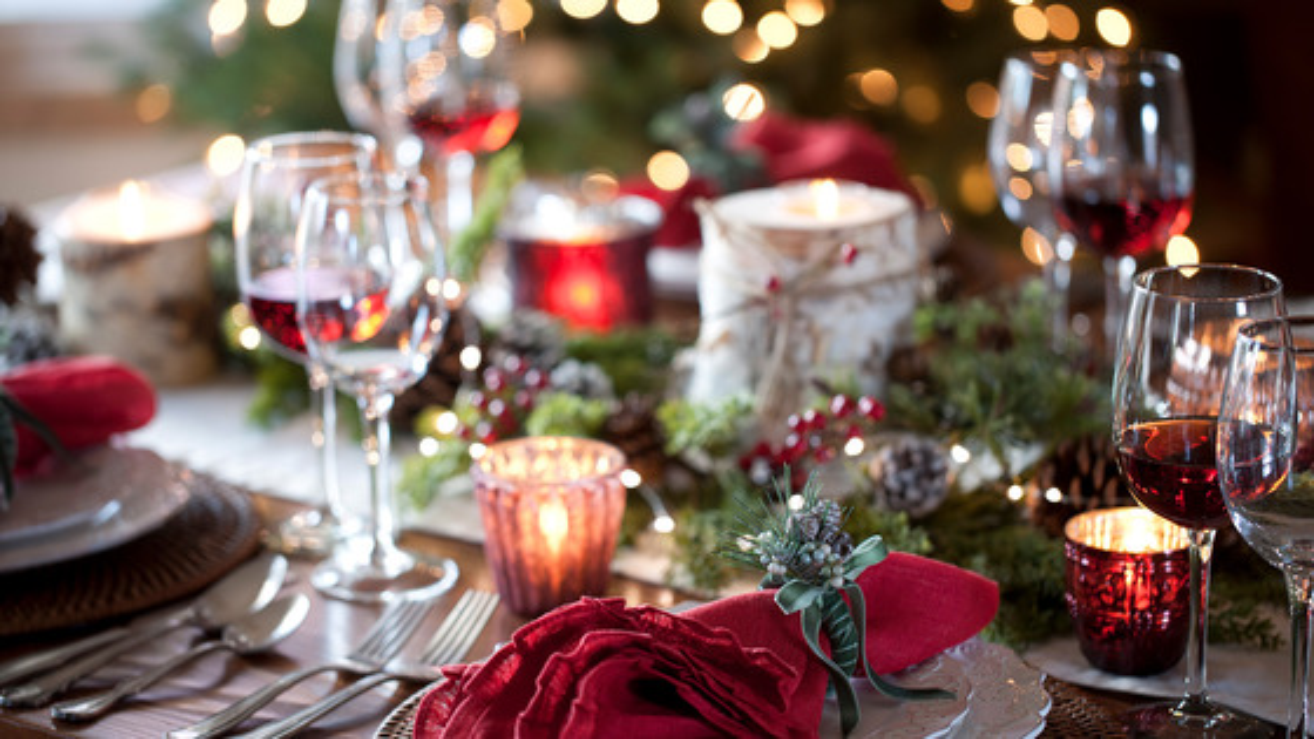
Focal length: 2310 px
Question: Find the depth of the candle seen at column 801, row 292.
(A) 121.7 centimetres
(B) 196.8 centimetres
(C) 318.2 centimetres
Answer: (A)

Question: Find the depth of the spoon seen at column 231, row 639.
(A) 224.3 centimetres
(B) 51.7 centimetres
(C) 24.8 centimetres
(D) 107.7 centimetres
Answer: (D)

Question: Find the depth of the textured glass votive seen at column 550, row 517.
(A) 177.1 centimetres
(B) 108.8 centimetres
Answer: (B)

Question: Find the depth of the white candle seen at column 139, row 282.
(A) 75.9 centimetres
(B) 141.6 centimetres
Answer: (B)

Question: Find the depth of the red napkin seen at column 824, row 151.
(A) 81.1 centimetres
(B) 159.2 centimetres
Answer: (B)

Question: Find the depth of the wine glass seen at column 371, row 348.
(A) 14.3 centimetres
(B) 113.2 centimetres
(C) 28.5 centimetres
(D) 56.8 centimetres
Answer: (B)

